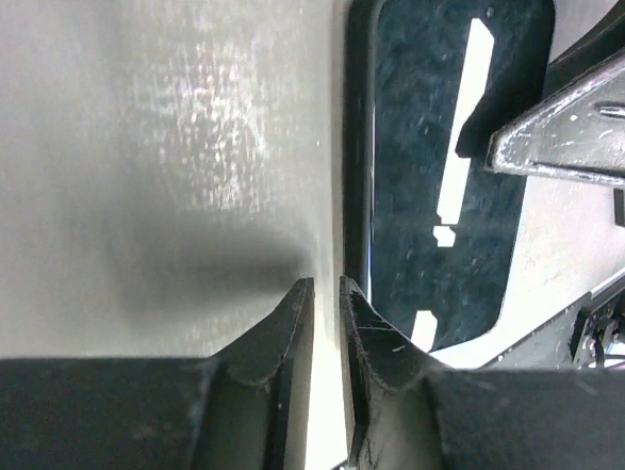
(1) In this picture, how far from the camera is the point at (31, 335)?
A) 18.9 cm B) 10.4 cm
Solution: B) 10.4 cm
(2) In this picture, how far from the camera is the point at (144, 232)?
A) 23.6 cm B) 49.8 cm C) 11.2 cm
Solution: C) 11.2 cm
(3) In this picture, how far from the camera is the point at (451, 179)?
A) 30.2 cm B) 15.7 cm C) 58.4 cm
Solution: B) 15.7 cm
